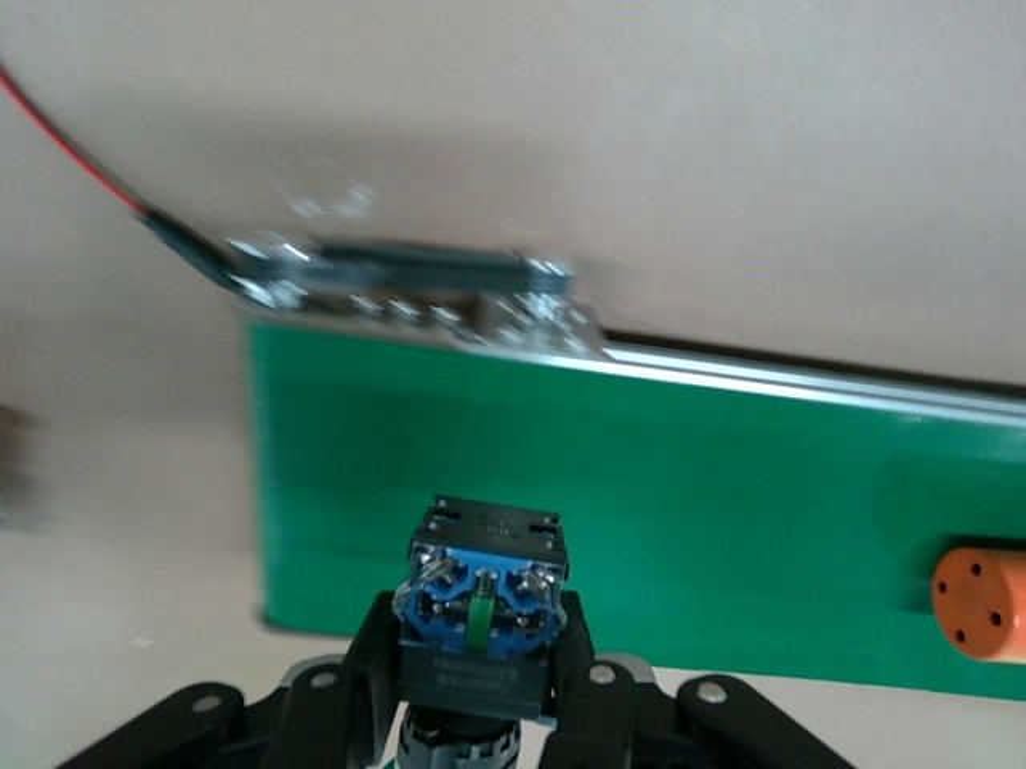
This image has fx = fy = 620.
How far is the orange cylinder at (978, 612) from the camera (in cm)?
25.7
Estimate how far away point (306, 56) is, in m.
0.25
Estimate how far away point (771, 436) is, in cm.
24.3
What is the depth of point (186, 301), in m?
0.29
